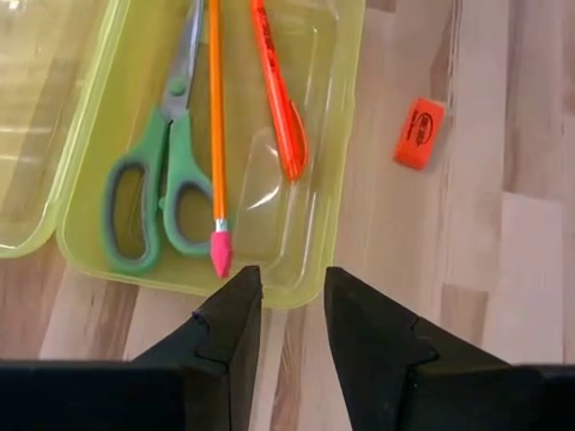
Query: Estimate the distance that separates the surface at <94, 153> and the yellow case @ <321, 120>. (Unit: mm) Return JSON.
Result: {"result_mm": 141}
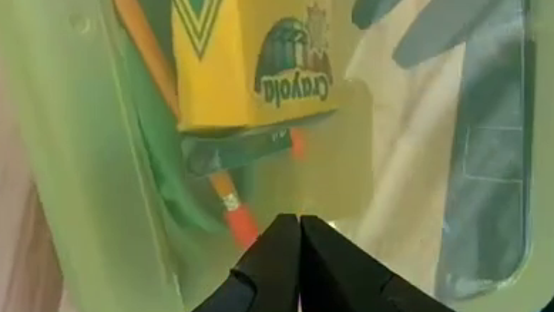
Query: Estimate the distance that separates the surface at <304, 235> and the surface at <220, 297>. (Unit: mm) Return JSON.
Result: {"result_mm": 30}
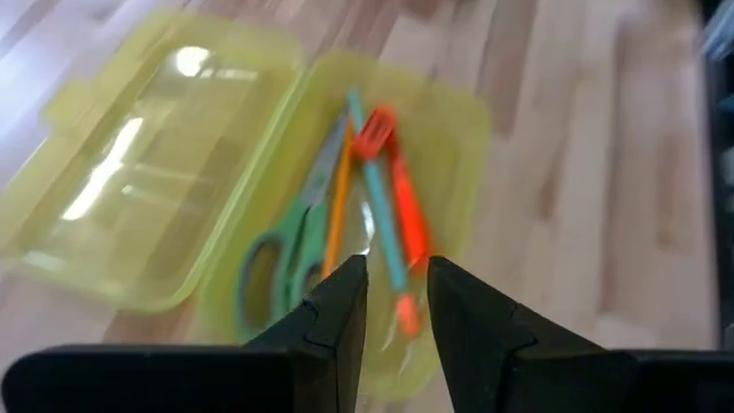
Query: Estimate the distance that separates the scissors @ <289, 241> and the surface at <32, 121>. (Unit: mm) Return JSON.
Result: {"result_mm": 211}
